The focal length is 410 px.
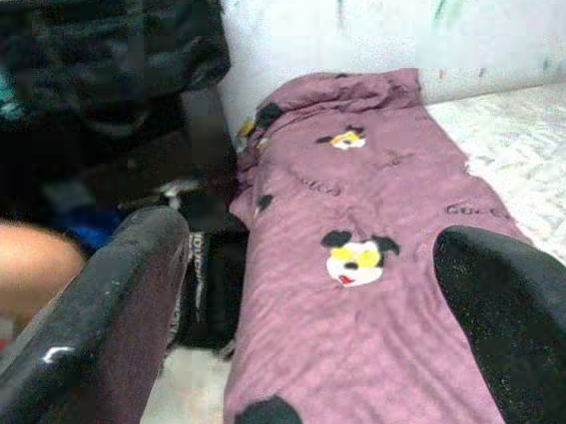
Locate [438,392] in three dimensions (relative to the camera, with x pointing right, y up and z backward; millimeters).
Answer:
(165, -192, -426)

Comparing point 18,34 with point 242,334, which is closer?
point 242,334

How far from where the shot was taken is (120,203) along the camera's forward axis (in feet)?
3.381

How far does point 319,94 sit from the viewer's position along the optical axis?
1.183 meters

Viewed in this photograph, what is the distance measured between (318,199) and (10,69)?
688mm

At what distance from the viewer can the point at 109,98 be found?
852 mm

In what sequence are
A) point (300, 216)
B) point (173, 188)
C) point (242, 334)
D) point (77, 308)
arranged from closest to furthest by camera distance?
point (77, 308)
point (242, 334)
point (300, 216)
point (173, 188)

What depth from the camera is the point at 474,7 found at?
1142mm

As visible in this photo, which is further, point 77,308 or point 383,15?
point 383,15

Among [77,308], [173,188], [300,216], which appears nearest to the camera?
[77,308]

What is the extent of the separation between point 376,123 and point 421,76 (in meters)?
0.282

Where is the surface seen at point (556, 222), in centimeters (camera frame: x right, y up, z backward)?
(45.6, -1.8, -66.4)

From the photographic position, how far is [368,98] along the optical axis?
3.843ft

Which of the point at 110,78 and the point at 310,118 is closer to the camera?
the point at 110,78

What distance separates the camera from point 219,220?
3.378 ft

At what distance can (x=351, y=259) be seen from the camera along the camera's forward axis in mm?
653

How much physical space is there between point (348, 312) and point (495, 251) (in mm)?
494

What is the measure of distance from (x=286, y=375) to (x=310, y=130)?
0.778 meters

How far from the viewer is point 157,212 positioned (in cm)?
9.4

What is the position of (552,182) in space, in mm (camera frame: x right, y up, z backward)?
(521, 58, -769)

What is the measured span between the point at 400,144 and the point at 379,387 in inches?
25.75

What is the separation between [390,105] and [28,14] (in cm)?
88.8

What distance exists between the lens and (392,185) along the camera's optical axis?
81.3cm
